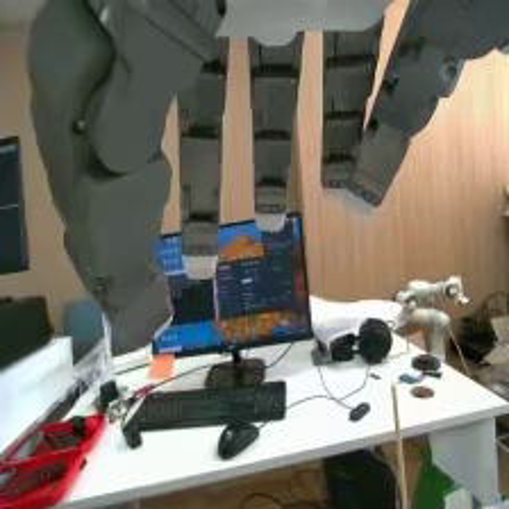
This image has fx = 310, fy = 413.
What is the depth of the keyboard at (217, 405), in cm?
90.5
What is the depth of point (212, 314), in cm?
105.9
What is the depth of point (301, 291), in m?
1.043
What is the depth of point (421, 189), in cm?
277.2
